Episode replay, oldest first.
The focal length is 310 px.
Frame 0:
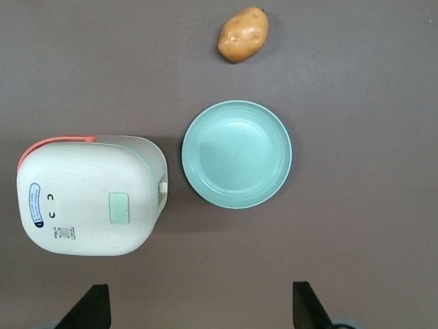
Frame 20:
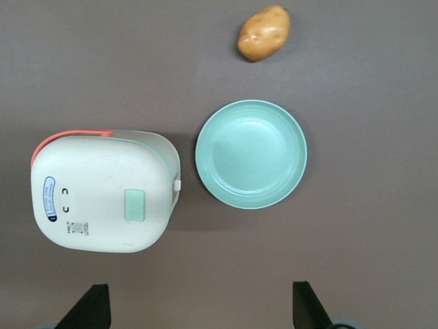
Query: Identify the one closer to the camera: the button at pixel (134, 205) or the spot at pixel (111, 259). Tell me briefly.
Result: The button at pixel (134, 205) is nearer the lens.
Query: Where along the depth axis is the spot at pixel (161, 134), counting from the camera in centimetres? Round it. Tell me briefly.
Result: Roughly 58 centimeters from the viewpoint.
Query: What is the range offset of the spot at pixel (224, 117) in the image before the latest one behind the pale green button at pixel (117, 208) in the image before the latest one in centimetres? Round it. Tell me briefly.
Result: by 15 centimeters
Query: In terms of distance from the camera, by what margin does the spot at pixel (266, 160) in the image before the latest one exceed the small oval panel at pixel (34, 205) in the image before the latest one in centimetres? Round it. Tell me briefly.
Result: Something like 16 centimeters.
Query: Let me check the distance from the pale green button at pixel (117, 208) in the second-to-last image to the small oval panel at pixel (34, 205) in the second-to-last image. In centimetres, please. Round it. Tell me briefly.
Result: About 12 centimeters apart.
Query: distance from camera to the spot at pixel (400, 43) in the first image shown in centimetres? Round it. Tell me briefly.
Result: The depth is 54 centimeters.
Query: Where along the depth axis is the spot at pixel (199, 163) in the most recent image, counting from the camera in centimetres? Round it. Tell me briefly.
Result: Roughly 57 centimeters from the viewpoint.
